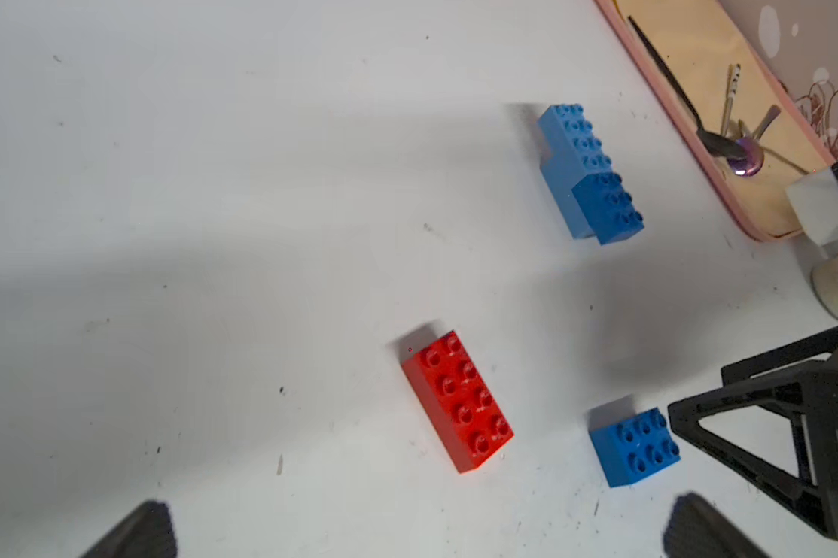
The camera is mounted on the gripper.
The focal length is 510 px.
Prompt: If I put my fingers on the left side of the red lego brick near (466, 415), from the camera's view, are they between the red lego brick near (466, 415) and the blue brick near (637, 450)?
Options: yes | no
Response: no

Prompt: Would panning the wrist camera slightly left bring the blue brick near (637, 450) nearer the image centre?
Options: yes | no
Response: no

